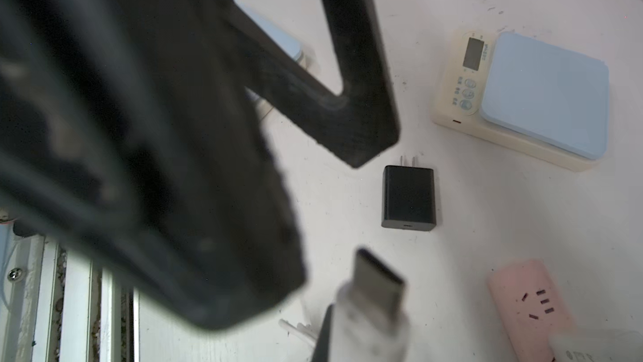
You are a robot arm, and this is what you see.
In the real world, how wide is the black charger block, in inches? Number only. 1.8
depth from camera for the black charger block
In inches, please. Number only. 10.9
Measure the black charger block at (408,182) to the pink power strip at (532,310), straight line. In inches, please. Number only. 5.3
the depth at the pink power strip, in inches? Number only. 9.3
